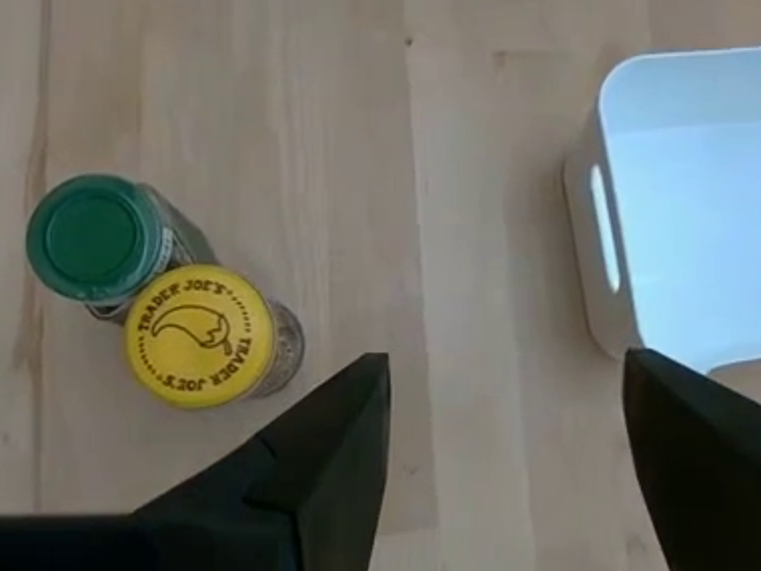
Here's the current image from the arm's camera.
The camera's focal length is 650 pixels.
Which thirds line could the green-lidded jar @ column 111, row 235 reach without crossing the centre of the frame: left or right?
Left.
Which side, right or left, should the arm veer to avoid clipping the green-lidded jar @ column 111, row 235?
Right.
